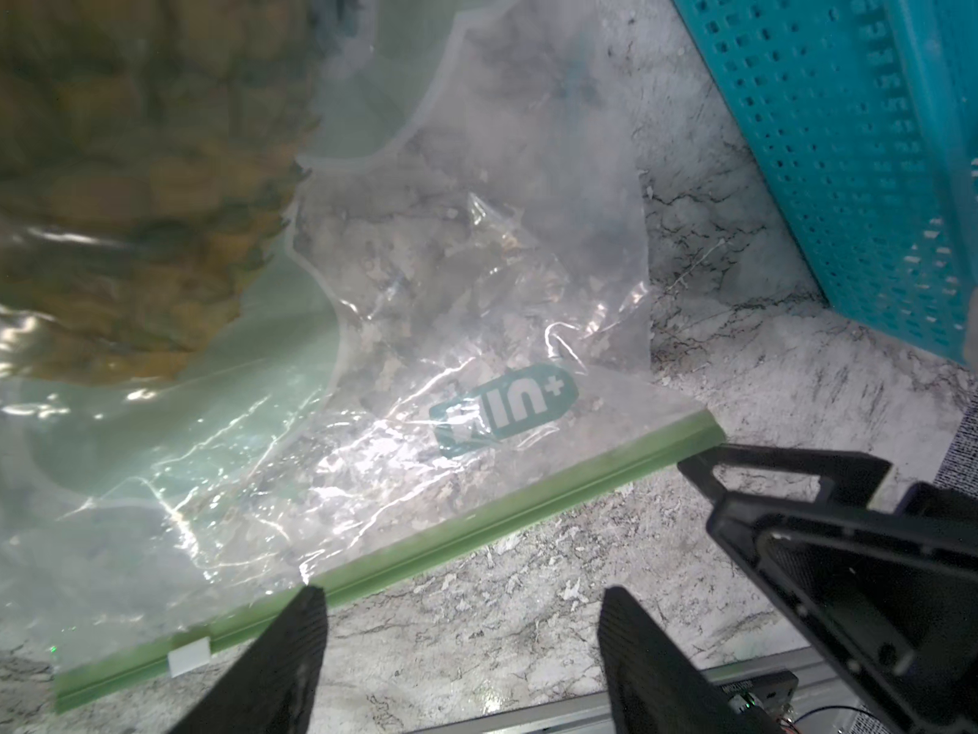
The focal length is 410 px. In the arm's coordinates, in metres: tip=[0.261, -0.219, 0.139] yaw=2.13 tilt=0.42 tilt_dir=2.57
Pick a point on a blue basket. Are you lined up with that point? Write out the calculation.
Blue basket: pixel (881, 108)
Going straight down, the gripper lands at: (363, 410)
Offset right in the image ≈ 0.211 m
Offset up in the image ≈ 0.125 m
Image right, in the arm's axes = (cos(yaw), sin(yaw)) = (cos(2.13), sin(2.13)) = (-0.531, 0.848)
Image up, in the arm's axes = (-sin(yaw), cos(yaw)) = (-0.848, -0.531)
Move = offset right * image right + offset up * image up = 0.211 * (-0.531, 0.848) + 0.125 * (-0.848, -0.531) = (-0.218, 0.113) m
Goal = tip + move = (0.261, -0.219) + (-0.218, 0.113) = (0.043, -0.106) m
Distance to move = sqrt((-0.218)^2 + 0.113^2) = 0.246 m
Lined up (within 0.02 m)? 0.246 >= 0.02, so no
